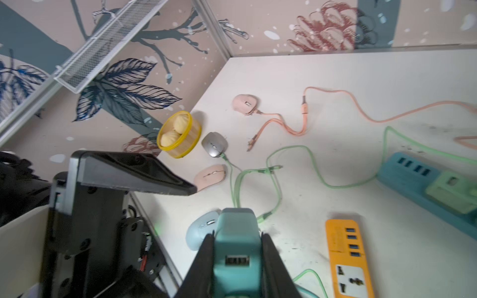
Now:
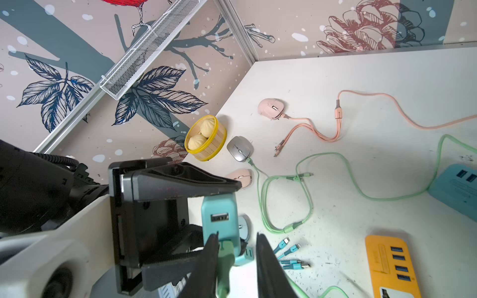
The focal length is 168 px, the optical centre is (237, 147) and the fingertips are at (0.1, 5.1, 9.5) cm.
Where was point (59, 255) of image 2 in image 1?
out of view
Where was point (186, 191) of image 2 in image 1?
[135, 184]
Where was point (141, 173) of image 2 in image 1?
[91, 155]
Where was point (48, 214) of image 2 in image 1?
out of view
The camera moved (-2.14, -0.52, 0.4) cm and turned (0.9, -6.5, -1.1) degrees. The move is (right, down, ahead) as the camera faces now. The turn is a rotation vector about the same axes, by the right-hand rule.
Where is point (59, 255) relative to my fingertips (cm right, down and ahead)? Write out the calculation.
Same point in image 1: out of view, so can't triangulate
Depth by eye ~ 7.7 cm
Right of the camera ~ -8.2 cm
Down from the camera ~ 4.7 cm
From the fingertips = (right, down, depth) - fingertips = (-8.2, 4.7, 7.7) - (0.1, 5.1, 9.5) = (-8.3, -0.4, -1.8) cm
Would closing now pinch that exact spot? no
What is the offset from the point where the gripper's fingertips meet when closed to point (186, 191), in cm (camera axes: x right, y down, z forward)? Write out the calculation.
Same point in image 1: (135, 184)
Lens distortion: small
With the camera's turn undone = (135, 184) rotated by (-0.9, 6.5, 1.1) degrees = (159, 183)
Parallax in x = 159 - 186 = -27 px
Pixels from centre = 159 - 237 = -78 px
Depth = (focal length * move right - pixels from centre * move ahead) / parallax = (168 * (-2.14) - (-78) * 0.4) / (-27) = (-359.52 - (-31.2)) / (-27) = -328.32 / (-27) = 12.2 cm
Right of the camera ~ -3.7 cm
Down from the camera ~ 3.0 cm
From the fingertips = (right, down, depth) - fingertips = (-3.7, 3.0, 12.2) - (0.1, 5.1, 9.5) = (-3.8, -2.1, 2.7) cm
Would closing now pinch that exact spot? no
